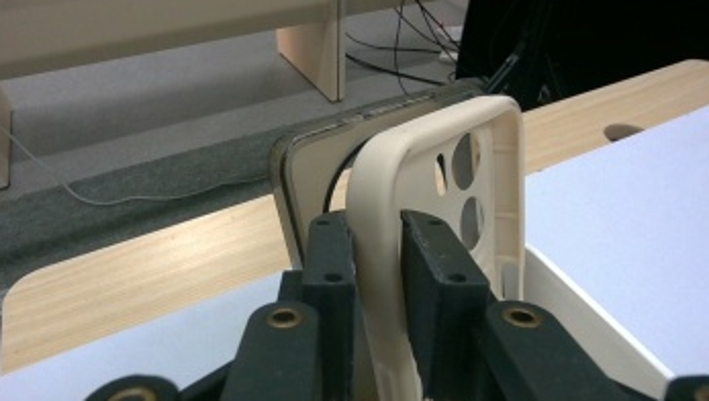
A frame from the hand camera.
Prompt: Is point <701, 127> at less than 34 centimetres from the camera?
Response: no

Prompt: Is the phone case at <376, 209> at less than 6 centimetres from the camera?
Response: no

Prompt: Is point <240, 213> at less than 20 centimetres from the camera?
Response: no

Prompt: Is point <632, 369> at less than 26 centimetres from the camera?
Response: yes

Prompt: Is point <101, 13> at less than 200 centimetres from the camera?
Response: yes

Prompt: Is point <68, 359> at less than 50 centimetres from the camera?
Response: yes

